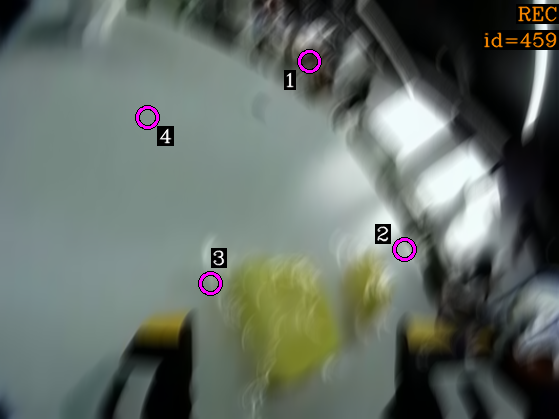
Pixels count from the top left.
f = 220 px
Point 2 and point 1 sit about 2049 mm from each other.
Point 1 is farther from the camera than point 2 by 1239 mm.
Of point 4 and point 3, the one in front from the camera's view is point 3.
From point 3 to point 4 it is 197 mm.
